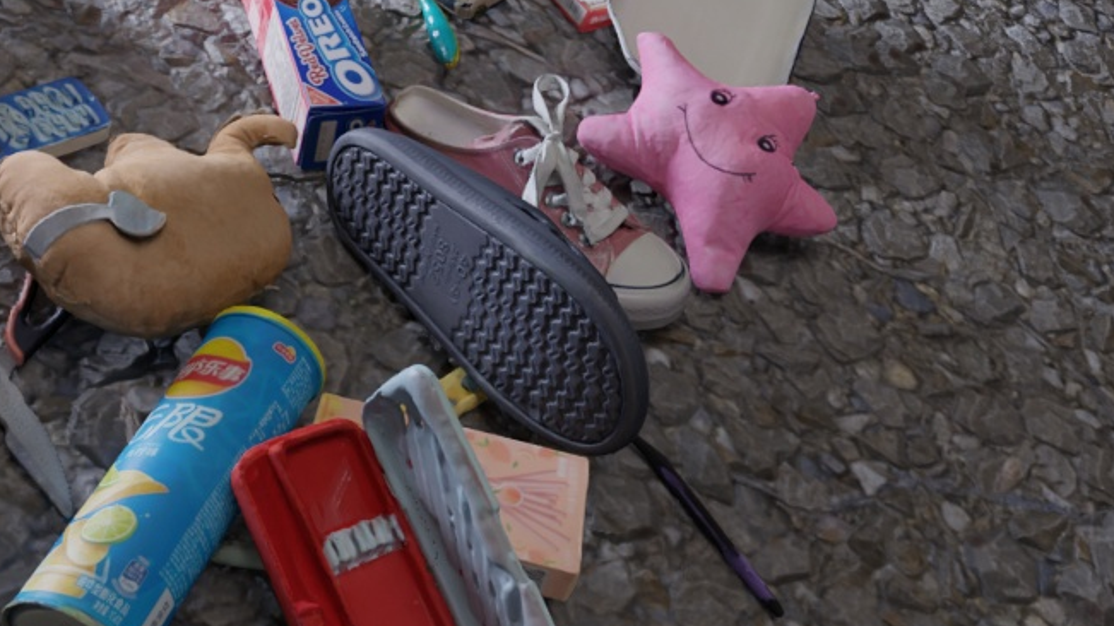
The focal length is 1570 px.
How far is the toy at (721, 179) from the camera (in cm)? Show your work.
Opposite edges: (638, 34), (805, 238)
Physical size parallel to the image plane ≈ 18.6 cm
Size in the image = √((805 - 638)² + (238 - 34)²) = 264 px
Distance from the camera = focal length × physical size / size in the image = 1570 × 18.6 / 264 = 110.6 cm
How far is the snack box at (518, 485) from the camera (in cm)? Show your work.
Opposite edges: (323, 393), (575, 586)
Physical size parallel to the image plane ≈ 17.3 cm
Size in the image = √((575 - 323)² + (586 - 393)²) = 317 px
Distance from the camera = focal length × physical size / size in the image = 1570 × 17.3 / 317 = 85.7 cm
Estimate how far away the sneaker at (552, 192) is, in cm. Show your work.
Opposite edges: (402, 88), (683, 314)
Physical size parallel to the image plane ≈ 23.3 cm
Size in the image = √((683 - 402)² + (314 - 88)²) = 361 px
Distance from the camera = focal length × physical size / size in the image = 1570 × 23.3 / 361 = 101.3 cm
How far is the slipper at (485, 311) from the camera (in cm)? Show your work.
Opposite edges: (349, 132), (638, 435)
Physical size parallel to the image plane ≈ 25.0 cm
Size in the image = √((638 - 349)² + (435 - 132)²) = 419 px
Distance from the camera = focal length × physical size / size in the image = 1570 × 25.0 / 419 = 93.7 cm
